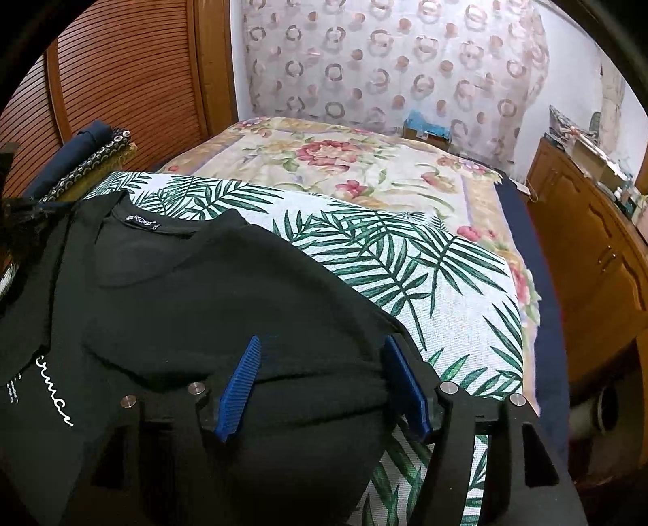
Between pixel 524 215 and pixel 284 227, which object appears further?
pixel 524 215

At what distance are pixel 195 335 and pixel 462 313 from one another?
140 millimetres

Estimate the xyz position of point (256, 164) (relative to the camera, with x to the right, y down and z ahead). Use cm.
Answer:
(-23.2, -37.3, 78.3)

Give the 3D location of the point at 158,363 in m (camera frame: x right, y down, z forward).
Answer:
(-0.073, 0.039, 0.091)

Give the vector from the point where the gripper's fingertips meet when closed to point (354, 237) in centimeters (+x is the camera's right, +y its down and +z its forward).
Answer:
(1.8, -6.1, 3.4)

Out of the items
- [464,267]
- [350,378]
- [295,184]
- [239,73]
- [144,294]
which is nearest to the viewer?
[350,378]

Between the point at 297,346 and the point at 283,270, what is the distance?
4.5cm

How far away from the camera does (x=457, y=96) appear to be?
46.28 inches

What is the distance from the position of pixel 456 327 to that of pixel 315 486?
10.4cm

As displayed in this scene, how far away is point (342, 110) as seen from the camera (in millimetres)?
1530

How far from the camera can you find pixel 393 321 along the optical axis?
11.8cm

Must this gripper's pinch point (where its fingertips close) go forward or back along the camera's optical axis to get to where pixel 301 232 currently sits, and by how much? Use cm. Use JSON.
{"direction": "forward", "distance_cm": 3.5}

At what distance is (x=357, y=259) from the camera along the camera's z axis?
0.496 ft

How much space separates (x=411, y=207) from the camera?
615mm

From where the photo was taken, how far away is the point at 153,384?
8.7 cm

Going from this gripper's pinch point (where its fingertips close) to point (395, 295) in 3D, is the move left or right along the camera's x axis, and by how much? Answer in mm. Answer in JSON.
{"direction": "right", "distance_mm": 37}

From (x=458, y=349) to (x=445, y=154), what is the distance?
110.2 cm

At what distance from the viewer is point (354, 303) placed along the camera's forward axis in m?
0.120

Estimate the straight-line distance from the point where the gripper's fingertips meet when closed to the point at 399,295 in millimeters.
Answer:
47

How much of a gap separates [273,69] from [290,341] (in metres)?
2.056

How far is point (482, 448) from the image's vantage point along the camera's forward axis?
7.7cm

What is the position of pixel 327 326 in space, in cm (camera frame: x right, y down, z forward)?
(0.1, 2.3, 11.2)

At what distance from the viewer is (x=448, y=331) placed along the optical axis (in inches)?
4.79

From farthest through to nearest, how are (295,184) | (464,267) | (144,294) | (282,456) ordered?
(295,184) → (464,267) → (144,294) → (282,456)

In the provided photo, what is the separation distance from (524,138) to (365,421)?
195.1cm

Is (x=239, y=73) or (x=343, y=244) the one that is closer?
(x=343, y=244)

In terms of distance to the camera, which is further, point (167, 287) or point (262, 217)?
point (262, 217)
